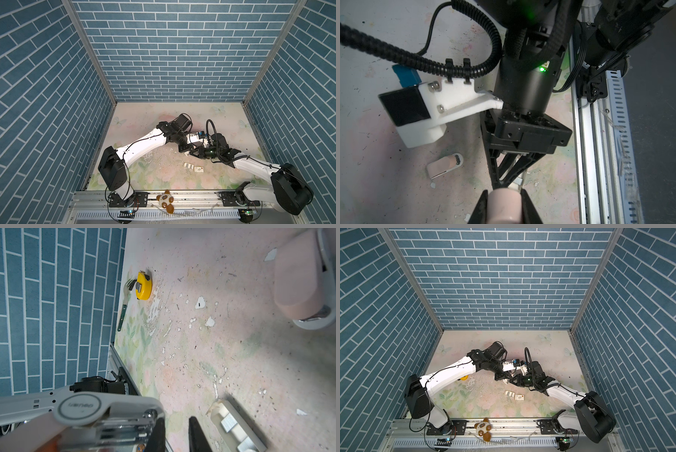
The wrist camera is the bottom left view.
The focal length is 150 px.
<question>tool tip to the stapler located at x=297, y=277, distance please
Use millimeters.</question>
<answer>117 millimeters</answer>
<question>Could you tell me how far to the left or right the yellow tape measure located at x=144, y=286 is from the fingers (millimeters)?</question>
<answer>68 millimeters to the left</answer>
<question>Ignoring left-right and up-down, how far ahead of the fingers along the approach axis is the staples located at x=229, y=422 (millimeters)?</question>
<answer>50 millimeters</answer>
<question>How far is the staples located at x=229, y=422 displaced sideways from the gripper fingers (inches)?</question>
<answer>2.6 inches to the right</answer>
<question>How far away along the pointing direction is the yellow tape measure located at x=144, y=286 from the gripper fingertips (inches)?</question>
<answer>12.1 inches</answer>
